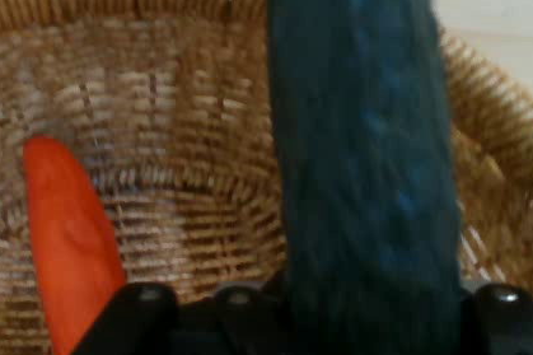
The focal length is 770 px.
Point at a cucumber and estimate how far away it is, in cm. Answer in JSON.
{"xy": [368, 126], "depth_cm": 12.4}
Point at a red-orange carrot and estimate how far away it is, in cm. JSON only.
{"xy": [71, 241], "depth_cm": 23.1}
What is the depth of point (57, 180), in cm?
24.1
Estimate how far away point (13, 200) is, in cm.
25.7
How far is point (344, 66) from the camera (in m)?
0.125
